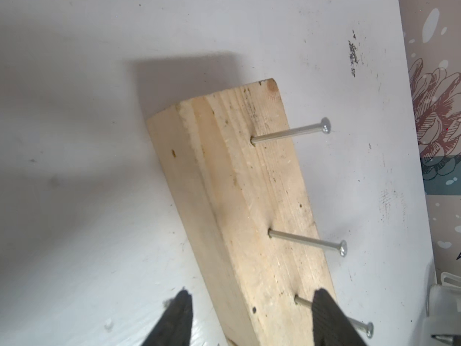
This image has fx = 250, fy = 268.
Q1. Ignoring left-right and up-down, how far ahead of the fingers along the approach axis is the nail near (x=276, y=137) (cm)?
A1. 7.0

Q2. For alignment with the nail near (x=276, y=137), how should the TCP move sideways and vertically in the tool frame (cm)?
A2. right by 1.4, up by 3.4

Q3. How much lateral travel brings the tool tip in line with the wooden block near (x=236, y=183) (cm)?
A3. left by 0.8

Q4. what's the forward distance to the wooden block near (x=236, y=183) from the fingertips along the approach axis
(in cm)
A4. 5.4

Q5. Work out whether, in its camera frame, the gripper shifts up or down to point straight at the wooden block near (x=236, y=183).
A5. up

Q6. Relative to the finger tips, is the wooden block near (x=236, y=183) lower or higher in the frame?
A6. higher

